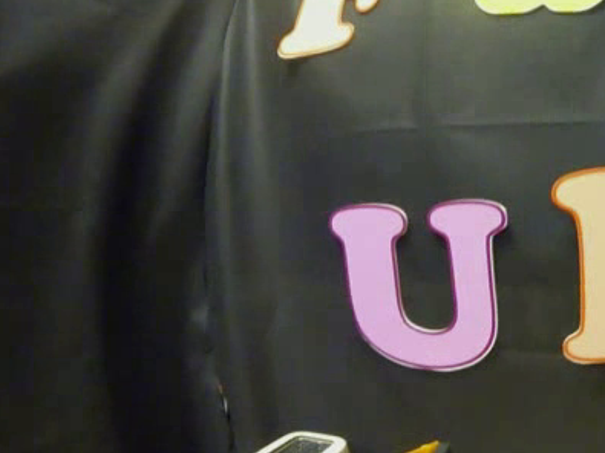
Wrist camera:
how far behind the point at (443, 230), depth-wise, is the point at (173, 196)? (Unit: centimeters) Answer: 19.6 cm
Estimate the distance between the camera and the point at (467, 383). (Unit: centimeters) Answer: 74.4 cm
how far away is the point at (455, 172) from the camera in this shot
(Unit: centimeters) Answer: 74.9 cm
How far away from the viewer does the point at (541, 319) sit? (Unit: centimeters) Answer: 67.7 cm
